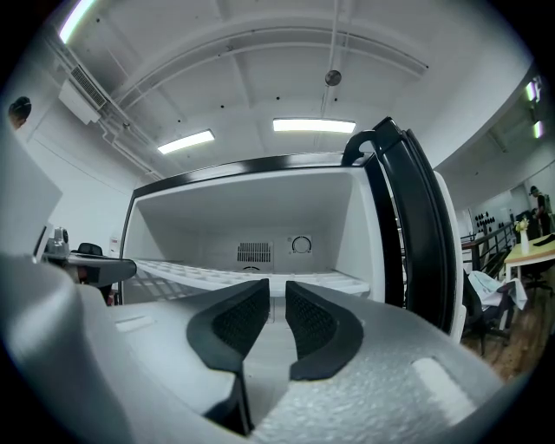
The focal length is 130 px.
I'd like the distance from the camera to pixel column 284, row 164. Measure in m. 0.133 metres
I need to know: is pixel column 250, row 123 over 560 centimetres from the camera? nope
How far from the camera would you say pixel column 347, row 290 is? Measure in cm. 10.9 centimetres
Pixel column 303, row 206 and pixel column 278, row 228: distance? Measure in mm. 135 millimetres
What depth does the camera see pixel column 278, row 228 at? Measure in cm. 31.3 centimetres
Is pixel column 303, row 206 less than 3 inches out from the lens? nope
